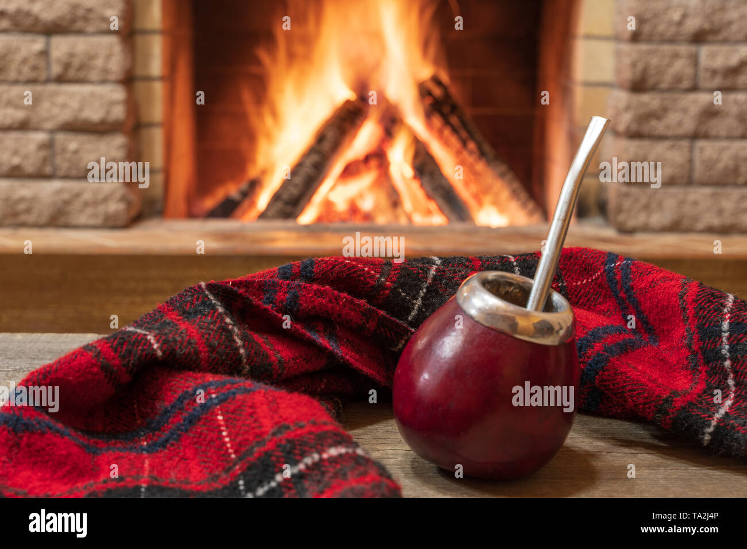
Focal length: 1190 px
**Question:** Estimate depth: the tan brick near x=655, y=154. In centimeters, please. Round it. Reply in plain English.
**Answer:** The estimated depth of the tan brick near x=655, y=154 from the camera is 165 cm.

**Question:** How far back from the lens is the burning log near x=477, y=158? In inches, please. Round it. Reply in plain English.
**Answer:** The depth of the burning log near x=477, y=158 is 75 in.

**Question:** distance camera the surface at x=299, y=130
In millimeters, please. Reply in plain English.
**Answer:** In this image, the depth of the surface at x=299, y=130 is roughly 1953 mm.

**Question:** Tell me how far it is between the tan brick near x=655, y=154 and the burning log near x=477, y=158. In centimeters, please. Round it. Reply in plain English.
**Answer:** The tan brick near x=655, y=154 and the burning log near x=477, y=158 are 34 cm apart.

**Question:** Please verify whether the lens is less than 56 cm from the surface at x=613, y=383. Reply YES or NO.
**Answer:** NO

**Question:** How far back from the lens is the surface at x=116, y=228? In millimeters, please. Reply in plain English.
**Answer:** The surface at x=116, y=228 appears at a camera distance of 1681 mm.

